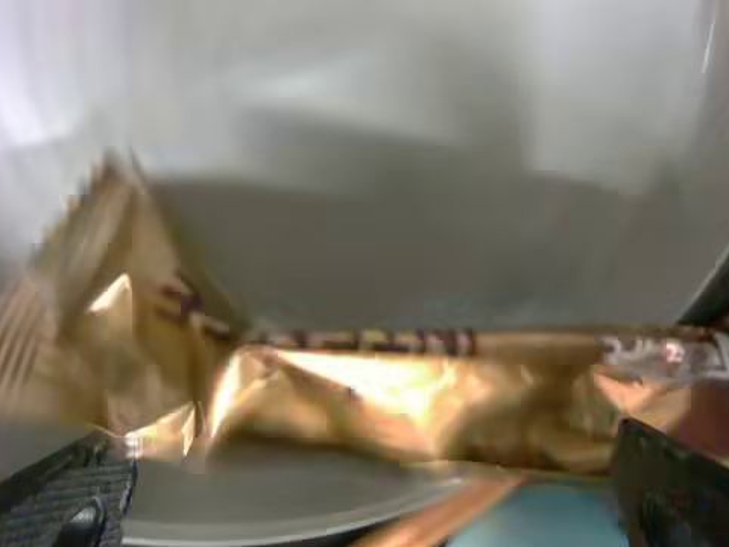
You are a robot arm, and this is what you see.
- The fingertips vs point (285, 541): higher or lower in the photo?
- The fingertips are higher in the photo.
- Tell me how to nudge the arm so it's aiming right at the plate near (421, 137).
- Move 0.01 metres right and 0.05 metres up to align with the plate near (421, 137).
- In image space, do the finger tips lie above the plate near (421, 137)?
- No.
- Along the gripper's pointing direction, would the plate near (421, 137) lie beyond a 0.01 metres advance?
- Yes
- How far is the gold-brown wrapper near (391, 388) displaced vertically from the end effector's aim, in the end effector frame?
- 0.01 metres up in the wrist view.
